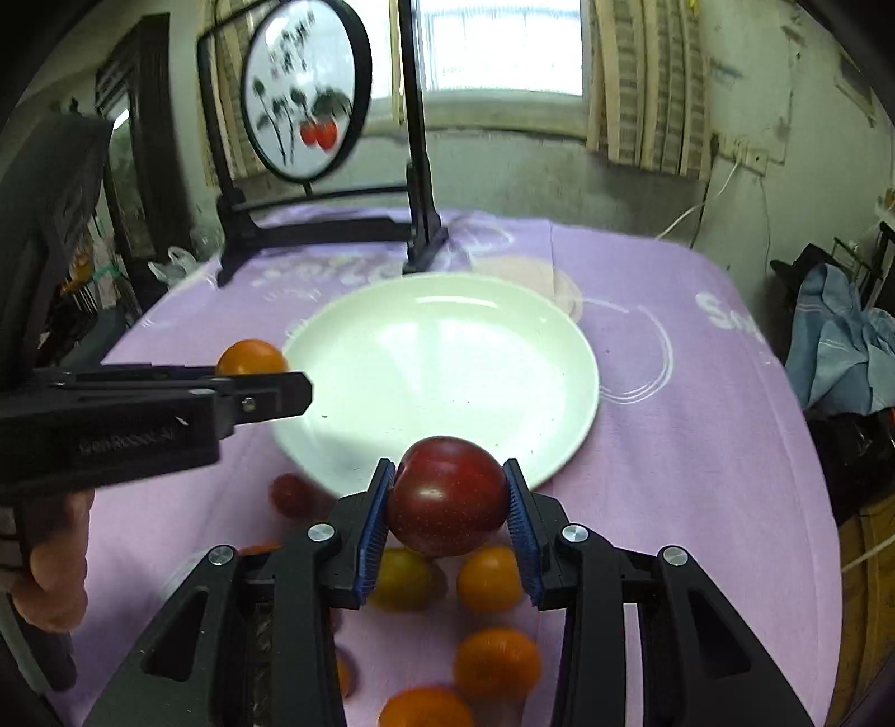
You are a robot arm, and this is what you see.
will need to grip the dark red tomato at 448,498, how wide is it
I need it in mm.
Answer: 35 mm
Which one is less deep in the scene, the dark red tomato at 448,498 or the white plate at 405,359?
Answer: the dark red tomato
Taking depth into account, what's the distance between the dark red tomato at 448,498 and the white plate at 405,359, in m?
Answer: 0.218 m
